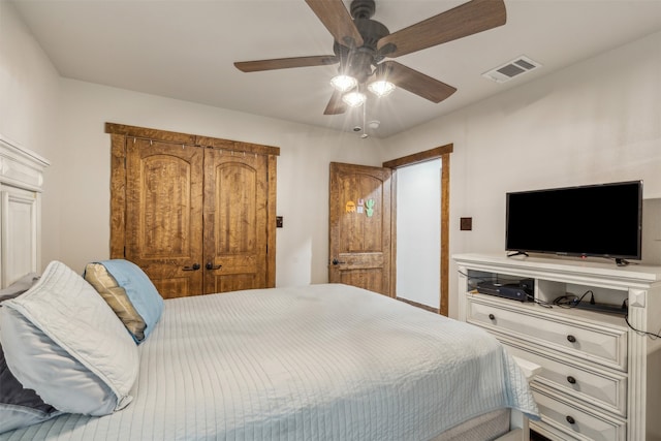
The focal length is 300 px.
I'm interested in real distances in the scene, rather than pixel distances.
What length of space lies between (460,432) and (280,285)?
2.60 metres

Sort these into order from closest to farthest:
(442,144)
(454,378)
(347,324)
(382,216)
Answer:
(454,378), (347,324), (442,144), (382,216)

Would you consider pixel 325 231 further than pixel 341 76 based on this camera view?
Yes

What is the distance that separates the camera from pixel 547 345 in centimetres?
198

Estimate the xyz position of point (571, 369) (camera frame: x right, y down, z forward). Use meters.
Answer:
(1.47, 0.91, 1.85)

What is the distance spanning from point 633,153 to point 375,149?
2721mm

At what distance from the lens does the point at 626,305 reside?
193cm

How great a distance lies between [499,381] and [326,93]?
260cm

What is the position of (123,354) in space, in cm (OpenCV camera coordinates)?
(-68, 44, 99)

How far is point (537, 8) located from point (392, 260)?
3.10m

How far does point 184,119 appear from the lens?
3.15 metres

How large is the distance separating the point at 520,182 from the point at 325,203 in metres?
2.13

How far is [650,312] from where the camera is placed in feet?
5.23

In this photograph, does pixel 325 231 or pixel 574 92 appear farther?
pixel 325 231

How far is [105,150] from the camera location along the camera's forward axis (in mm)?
2830

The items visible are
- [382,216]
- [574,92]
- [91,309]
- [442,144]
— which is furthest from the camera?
[382,216]

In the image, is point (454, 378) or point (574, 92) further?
point (574, 92)

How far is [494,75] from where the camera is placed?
251 centimetres

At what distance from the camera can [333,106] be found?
2.28 m

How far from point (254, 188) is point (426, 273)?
9.76ft

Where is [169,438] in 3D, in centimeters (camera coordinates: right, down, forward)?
(-43, 58, 80)

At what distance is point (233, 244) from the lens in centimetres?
336

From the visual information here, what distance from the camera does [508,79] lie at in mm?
2559
